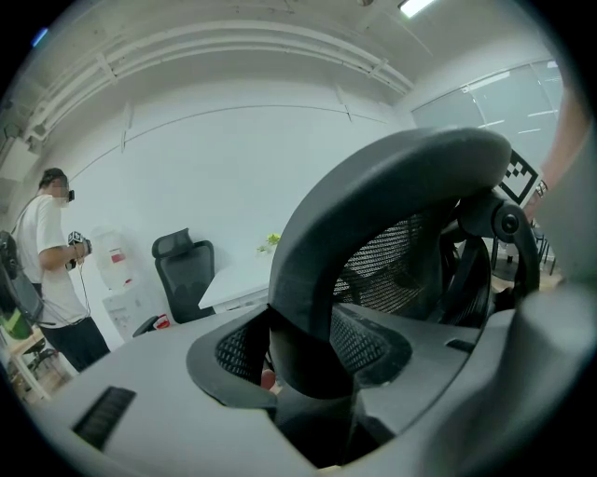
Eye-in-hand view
Determine whether pixel column 258, row 243 is located at a distance greater than 0.92 m from the camera.
Answer: yep
Determine whether pixel column 188, row 227 is located at a distance greater than 0.4 m from the camera.
Answer: yep
Determine whether pixel column 187, row 138 is located at a distance greater than 2 m from the camera.
Answer: nope
